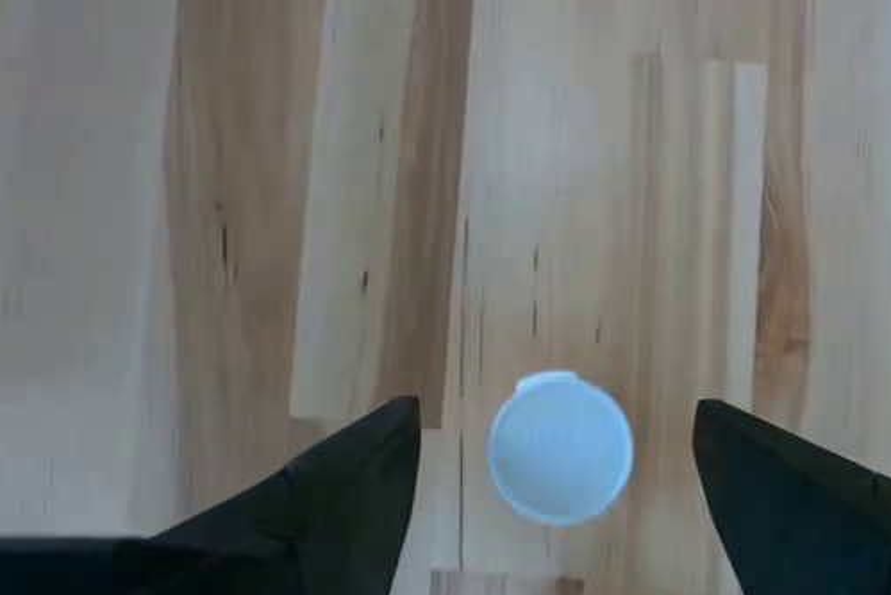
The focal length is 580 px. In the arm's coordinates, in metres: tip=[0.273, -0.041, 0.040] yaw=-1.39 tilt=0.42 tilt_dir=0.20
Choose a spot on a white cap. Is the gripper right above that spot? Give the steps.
White cap: at (561, 452)
Where the gripper would land: (570, 427)
Error right in the image ≈ -0.002 m
Error up in the image ≈ -0.004 m
Image right, in the arm's axes = (cos(yaw), sin(yaw)) = (cos(-1.39), sin(-1.39)) = (0.180, -0.984)
Image up, in the arm's axes = (-sin(yaw), cos(yaw)) = (0.984, 0.180)
Move = error right × image right + error up × image up = -0.002 × (0.180, -0.984) + (-0.004) × (0.984, 0.180) = (-0.004, 0.001) m
Target = tip + move = (0.273, -0.041) + (-0.004, 0.001) = (0.269, -0.040) m
Length of the move = √((-0.004)² + 0.001²) = 0.004 m
Lined up (within 0.02 m)? 0.004 < 0.02, so yes
